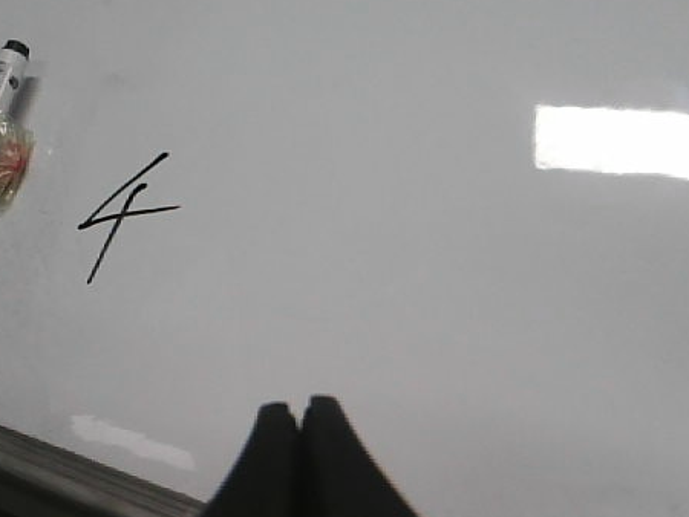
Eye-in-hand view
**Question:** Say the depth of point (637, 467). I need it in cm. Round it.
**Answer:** 27 cm

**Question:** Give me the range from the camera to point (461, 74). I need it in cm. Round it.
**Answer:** 35 cm

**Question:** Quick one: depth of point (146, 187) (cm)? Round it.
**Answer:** 39 cm

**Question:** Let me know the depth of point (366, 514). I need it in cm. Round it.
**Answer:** 8 cm

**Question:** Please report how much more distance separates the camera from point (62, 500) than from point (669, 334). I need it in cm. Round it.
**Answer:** 5 cm

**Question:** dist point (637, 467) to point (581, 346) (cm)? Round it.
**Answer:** 5 cm

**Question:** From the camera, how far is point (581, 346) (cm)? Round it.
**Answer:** 29 cm

